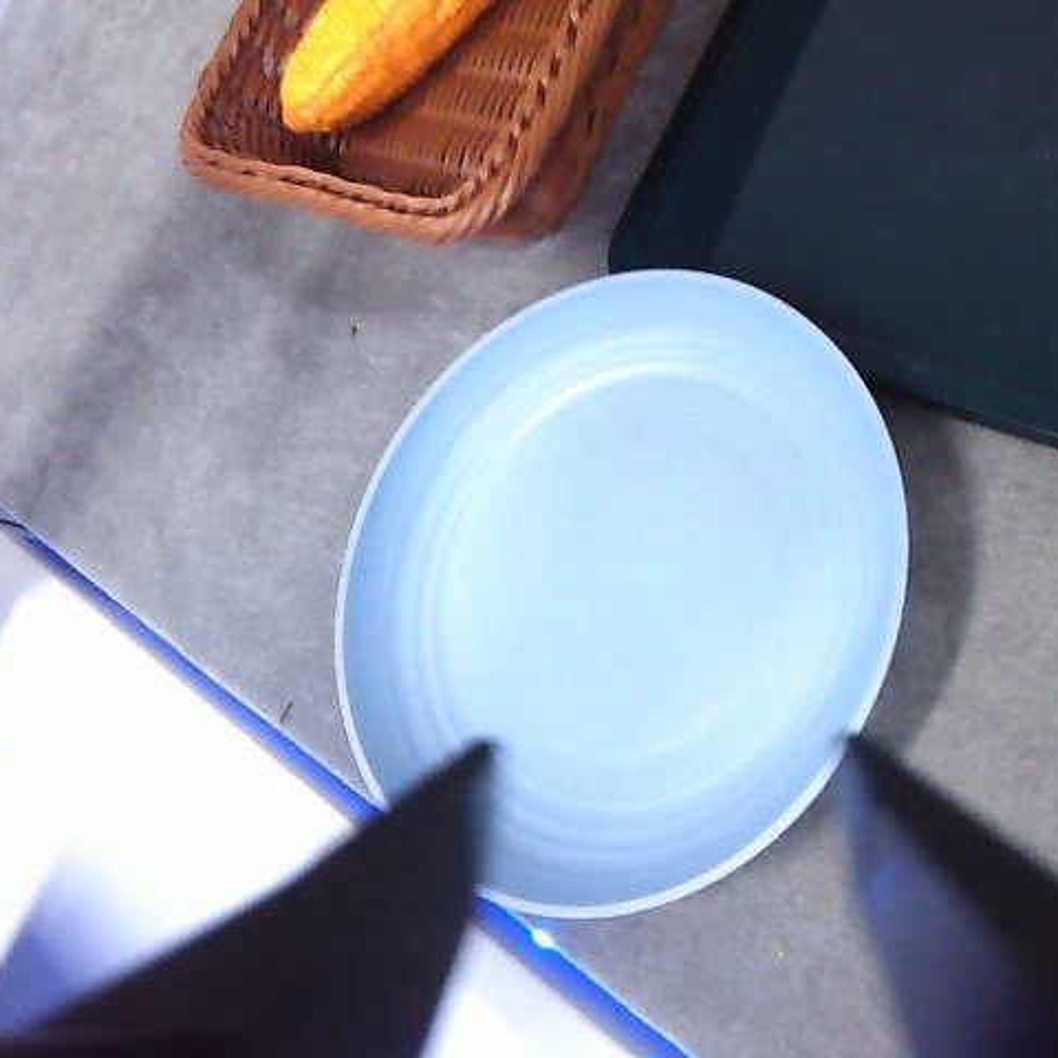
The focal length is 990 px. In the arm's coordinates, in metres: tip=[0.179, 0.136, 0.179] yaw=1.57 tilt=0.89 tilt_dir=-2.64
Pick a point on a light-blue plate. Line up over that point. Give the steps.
Light-blue plate: pixel (627, 563)
Spot straight below the gripper: (980, 847)
Error right in the image ≈ -0.101 m
Error up in the image ≈ 0.090 m
Image right, in the arm's axes = (cos(yaw), sin(yaw)) = (cos(1.57), sin(1.57)) = (0.001, 1.000)
Image up, in the arm's axes = (-sin(yaw), cos(yaw)) = (-1.000, 0.001)
Move = error right · image right + error up · image up = -0.101 · (0.001, 1.000) + 0.090 · (-1.000, 0.001) = (-0.090, -0.101) m
New position = tip + move = (0.179, 0.136) + (-0.090, -0.101) = (0.089, 0.035) m
Distance to move = √((-0.090)² + (-0.101)²) = 0.135 m
Lined up to begin with (within 0.02 m)? 0.135 ≥ 0.02, so no
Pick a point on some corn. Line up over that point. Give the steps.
Corn: pixel (366, 49)
Spot straight below the gripper: (980, 847)
Error right in the image ≈ -0.195 m
Error up in the image ≈ 0.308 m
Image right, in the arm's axes = (cos(yaw), sin(yaw)) = (cos(1.57), sin(1.57)) = (0.001, 1.000)
Image up, in the arm's axes = (-sin(yaw), cos(yaw)) = (-1.000, 0.001)
Move = error right · image right + error up · image up = -0.195 · (0.001, 1.000) + 0.308 · (-1.000, 0.001) = (-0.308, -0.195) m
New position = tip + move = (0.179, 0.136) + (-0.308, -0.195) = (-0.129, -0.059) m
Distance to move = √((-0.308)² + (-0.195)²) = 0.365 m
Lined up to begin with (within 0.02 m)? 0.365 ≥ 0.02, so no
